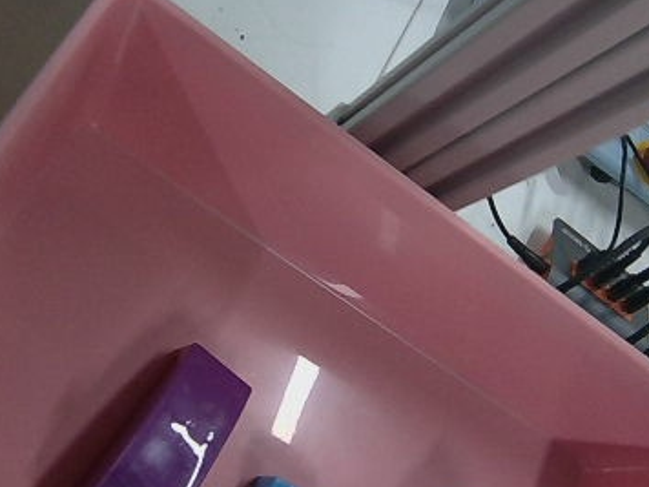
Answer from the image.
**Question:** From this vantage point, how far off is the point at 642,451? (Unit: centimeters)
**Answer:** Maybe 39.8cm.

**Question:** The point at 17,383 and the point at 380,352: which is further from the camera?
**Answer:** Probably the point at 380,352.

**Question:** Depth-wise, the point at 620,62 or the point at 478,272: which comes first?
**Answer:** The point at 620,62 is closer to the camera.

